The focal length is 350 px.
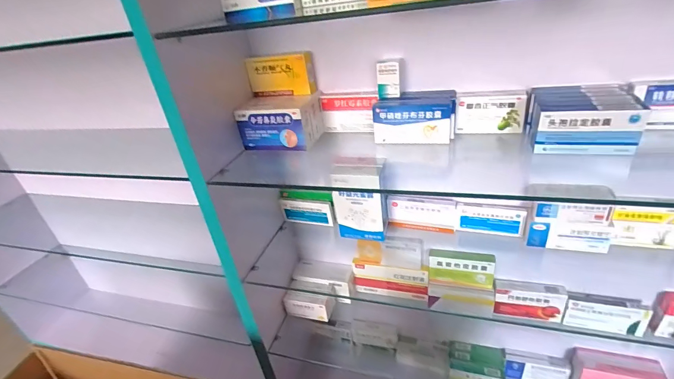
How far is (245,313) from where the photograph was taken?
0.738 m

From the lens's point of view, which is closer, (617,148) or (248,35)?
(617,148)

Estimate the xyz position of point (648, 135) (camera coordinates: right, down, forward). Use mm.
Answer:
(493, -85, 549)

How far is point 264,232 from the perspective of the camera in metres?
0.748

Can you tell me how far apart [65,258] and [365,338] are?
3.584 feet

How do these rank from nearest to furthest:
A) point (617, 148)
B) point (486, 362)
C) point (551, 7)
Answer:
1. point (617, 148)
2. point (551, 7)
3. point (486, 362)

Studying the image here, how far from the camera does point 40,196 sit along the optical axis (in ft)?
3.856

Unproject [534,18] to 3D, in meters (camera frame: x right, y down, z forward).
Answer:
(0.353, -0.308, 0.623)

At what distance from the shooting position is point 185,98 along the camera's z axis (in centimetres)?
53.4

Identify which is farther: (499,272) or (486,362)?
(486,362)

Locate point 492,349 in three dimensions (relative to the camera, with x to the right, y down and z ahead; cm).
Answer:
(41.3, 42.4, 92.2)

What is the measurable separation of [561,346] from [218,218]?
2.822ft

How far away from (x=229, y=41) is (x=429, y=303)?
2.375ft

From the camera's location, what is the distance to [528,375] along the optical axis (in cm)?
90.2

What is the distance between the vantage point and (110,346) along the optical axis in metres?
1.440

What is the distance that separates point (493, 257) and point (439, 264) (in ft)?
0.382

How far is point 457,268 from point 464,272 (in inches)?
0.81

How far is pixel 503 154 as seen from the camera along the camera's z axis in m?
0.628

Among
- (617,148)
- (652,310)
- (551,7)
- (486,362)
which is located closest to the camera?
(617,148)

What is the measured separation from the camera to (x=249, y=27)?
628mm

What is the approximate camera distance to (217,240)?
2.132 feet

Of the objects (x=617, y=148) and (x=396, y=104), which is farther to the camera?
(x=396, y=104)

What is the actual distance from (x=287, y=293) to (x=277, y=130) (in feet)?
1.460
